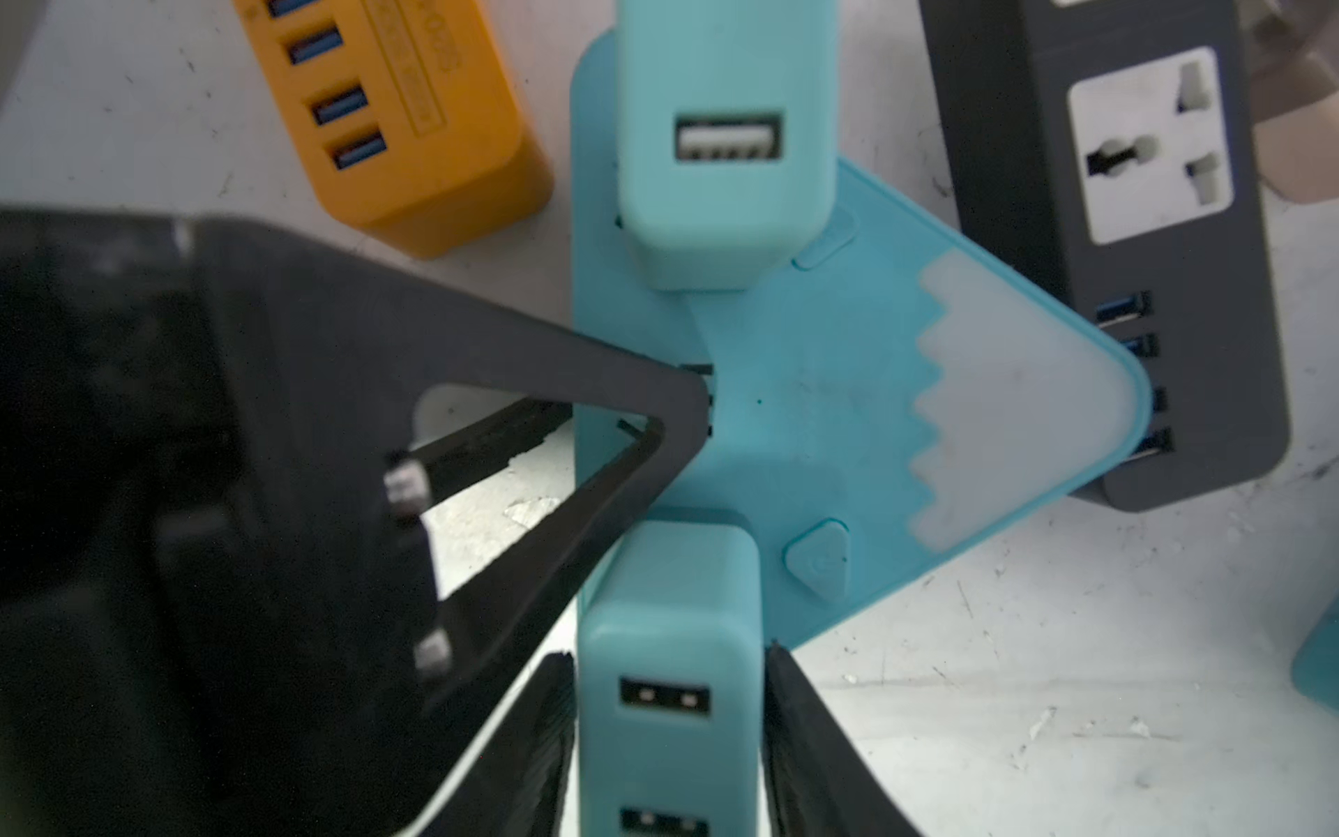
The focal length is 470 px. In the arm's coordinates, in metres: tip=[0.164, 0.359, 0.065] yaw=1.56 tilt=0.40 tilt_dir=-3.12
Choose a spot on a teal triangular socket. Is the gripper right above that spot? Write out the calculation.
Teal triangular socket: pixel (797, 405)
Spot straight below the gripper: (655, 673)
Gap right in the picture ≈ 0.029 m
Gap up in the picture ≈ 0.050 m
Picture right, in the arm's axes = (cos(yaw), sin(yaw)) = (cos(1.56), sin(1.56)) = (0.011, 1.000)
Picture up, in the arm's axes = (-sin(yaw), cos(yaw)) = (-1.000, 0.011)
Move = gap right × picture right + gap up × picture up = 0.029 × (0.011, 1.000) + 0.050 × (-1.000, 0.011) = (-0.050, 0.030) m
New position = tip + move = (0.164, 0.359) + (-0.050, 0.030) = (0.114, 0.389) m
Length of the move = √((-0.050)² + 0.030²) = 0.058 m
Lined up (within 0.02 m)? 0.058 ≥ 0.02, so no
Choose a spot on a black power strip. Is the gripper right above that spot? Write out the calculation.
Black power strip: pixel (1130, 217)
Spot straight below the gripper: (655, 673)
Gap right in the picture ≈ 0.109 m
Gap up in the picture ≈ 0.089 m
Picture right, in the arm's axes = (cos(yaw), sin(yaw)) = (cos(1.56), sin(1.56)) = (0.011, 1.000)
Picture up, in the arm's axes = (-sin(yaw), cos(yaw)) = (-1.000, 0.011)
Move = gap right × picture right + gap up × picture up = 0.109 × (0.011, 1.000) + 0.089 × (-1.000, 0.011) = (-0.088, 0.110) m
New position = tip + move = (0.164, 0.359) + (-0.088, 0.110) = (0.076, 0.469) m
Length of the move = √((-0.088)² + 0.110²) = 0.141 m
Lined up (within 0.02 m)? 0.141 ≥ 0.02, so no
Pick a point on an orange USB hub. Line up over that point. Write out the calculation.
Orange USB hub: pixel (413, 123)
Spot straight below the gripper: (655, 673)
Gap right in the picture ≈ -0.052 m
Gap up in the picture ≈ 0.107 m
Picture right, in the arm's axes = (cos(yaw), sin(yaw)) = (cos(1.56), sin(1.56)) = (0.011, 1.000)
Picture up, in the arm's axes = (-sin(yaw), cos(yaw)) = (-1.000, 0.011)
Move = gap right × picture right + gap up × picture up = -0.052 × (0.011, 1.000) + 0.107 × (-1.000, 0.011) = (-0.108, -0.051) m
New position = tip + move = (0.164, 0.359) + (-0.108, -0.051) = (0.056, 0.308) m
Length of the move = √((-0.108)² + (-0.051)²) = 0.119 m
Lined up before moving (within 0.02 m)? 0.119 ≥ 0.02, so no
